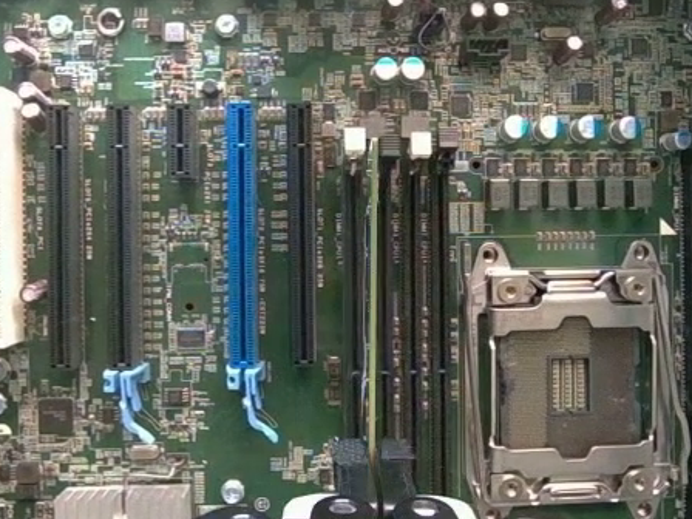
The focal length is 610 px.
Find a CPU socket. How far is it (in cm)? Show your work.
Pixel: (572, 373)
Opposite edges: (570, 270), (573, 503)
Apparent size = √((573 - 570)² + (503 - 270)²) = 233 px
Actual size ≈ 8.4 cm
Distance from the camera = focal length · actual size / apparent size = 610 · 8.4 / 233 = 22.0 cm
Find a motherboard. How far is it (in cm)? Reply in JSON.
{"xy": [187, 56], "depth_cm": 21.6}
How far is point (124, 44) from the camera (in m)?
0.215
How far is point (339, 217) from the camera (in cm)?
21.8
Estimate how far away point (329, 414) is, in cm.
21.8
